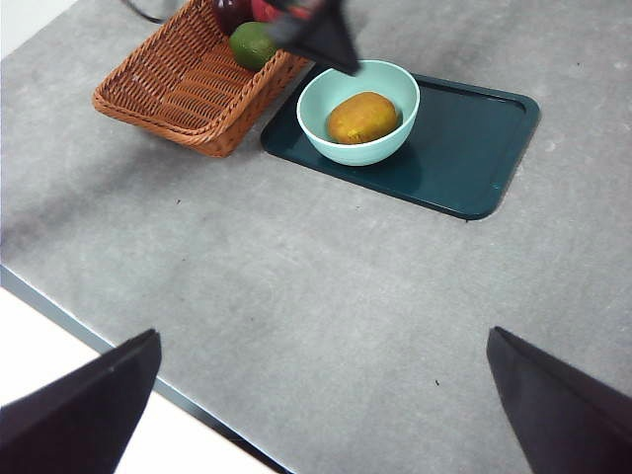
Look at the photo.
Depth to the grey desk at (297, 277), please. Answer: 40.8 cm
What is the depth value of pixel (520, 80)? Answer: 49.0 cm
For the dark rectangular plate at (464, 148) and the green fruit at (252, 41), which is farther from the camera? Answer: the green fruit
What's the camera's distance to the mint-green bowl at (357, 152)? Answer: 42.2 cm
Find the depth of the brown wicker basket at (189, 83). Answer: 57.8 cm
